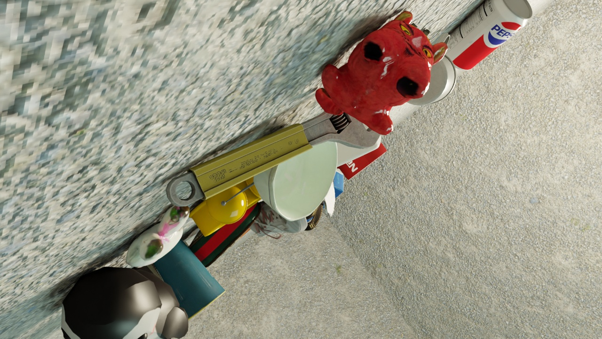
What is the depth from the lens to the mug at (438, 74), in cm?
65.9
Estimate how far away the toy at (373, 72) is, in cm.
41.8
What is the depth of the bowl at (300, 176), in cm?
52.1
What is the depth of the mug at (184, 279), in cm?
72.4
